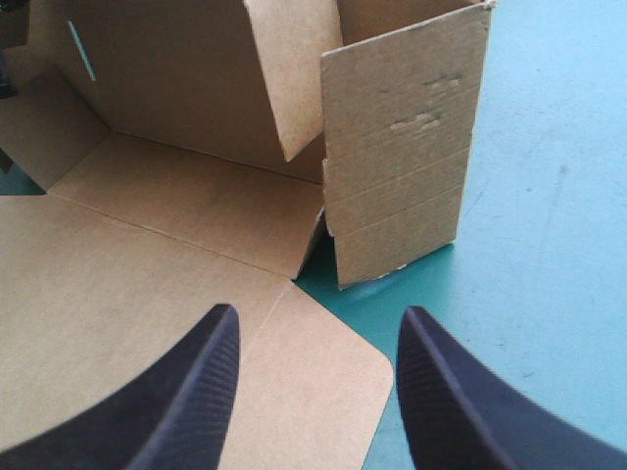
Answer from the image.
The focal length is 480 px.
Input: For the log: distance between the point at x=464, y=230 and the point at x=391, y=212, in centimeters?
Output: About 9cm.
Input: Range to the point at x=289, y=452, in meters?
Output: Depth: 0.29m.
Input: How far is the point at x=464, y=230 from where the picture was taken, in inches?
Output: I'd say 15in.
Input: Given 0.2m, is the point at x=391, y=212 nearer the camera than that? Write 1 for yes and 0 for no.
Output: 0
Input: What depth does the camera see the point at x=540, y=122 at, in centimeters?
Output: Close to 44cm.
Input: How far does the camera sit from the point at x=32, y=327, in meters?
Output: The depth is 0.36m.
